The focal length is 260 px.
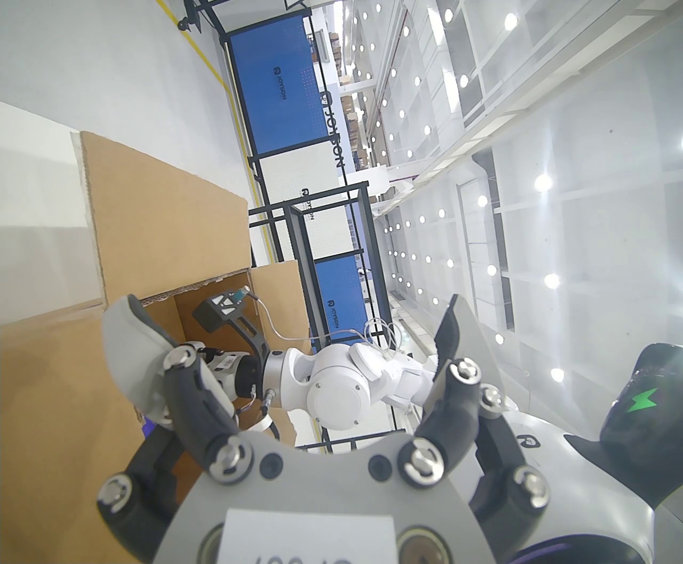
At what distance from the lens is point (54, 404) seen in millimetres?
135

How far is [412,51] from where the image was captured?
14.574ft

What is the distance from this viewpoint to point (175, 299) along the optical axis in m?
0.471

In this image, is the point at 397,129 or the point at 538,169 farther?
the point at 397,129

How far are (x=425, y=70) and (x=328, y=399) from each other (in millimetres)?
5853

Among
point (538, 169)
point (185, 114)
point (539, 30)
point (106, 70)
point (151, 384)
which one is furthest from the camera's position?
point (538, 169)

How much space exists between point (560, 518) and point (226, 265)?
570mm

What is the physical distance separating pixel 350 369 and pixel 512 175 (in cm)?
502.5

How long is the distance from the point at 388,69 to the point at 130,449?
688.0 cm

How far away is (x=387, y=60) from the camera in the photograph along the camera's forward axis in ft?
16.015

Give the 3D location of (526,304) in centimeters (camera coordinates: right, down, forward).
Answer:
(334.7, 30.3, 415.5)

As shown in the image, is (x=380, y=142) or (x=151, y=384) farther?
(x=380, y=142)

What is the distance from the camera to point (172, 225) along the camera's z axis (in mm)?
232

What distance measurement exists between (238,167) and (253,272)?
8.838 ft

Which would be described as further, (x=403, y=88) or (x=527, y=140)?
(x=403, y=88)

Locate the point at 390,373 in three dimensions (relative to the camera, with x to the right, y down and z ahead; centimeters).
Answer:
(8.6, 11.5, 33.9)

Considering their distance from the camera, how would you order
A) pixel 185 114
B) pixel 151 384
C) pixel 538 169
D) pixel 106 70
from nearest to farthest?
pixel 151 384, pixel 106 70, pixel 185 114, pixel 538 169

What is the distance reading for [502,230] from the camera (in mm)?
4335

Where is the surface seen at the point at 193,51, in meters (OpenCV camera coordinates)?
(-1.149, -2.042, 2.069)

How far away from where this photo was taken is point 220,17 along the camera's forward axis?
2551mm

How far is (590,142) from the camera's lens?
2.775 meters

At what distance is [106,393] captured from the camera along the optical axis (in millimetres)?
166

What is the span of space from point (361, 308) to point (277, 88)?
2.742 meters
